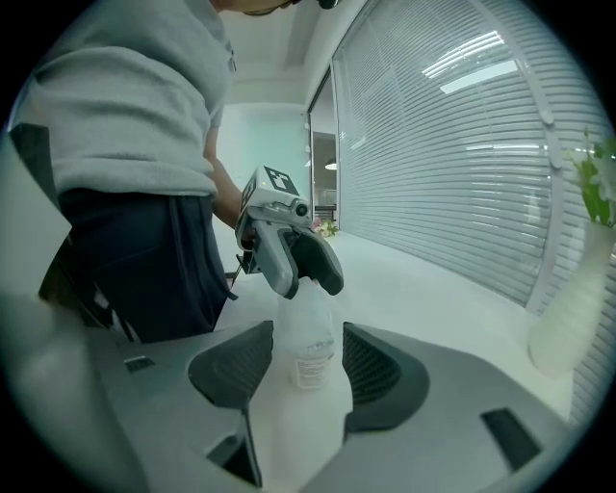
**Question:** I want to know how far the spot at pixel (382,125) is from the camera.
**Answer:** Close to 50.5 cm.

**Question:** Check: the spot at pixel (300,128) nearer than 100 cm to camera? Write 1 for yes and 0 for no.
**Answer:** 0

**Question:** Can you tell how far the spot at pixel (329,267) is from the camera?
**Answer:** I'd estimate 16.3 cm.

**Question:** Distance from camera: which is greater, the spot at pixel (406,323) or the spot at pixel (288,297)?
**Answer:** That's the spot at pixel (406,323).

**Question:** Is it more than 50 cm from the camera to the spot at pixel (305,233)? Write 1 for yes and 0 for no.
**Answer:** 0

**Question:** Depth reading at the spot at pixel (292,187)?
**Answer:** The spot at pixel (292,187) sits about 21.8 cm away.

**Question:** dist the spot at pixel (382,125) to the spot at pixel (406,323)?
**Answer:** Around 77.5 cm.

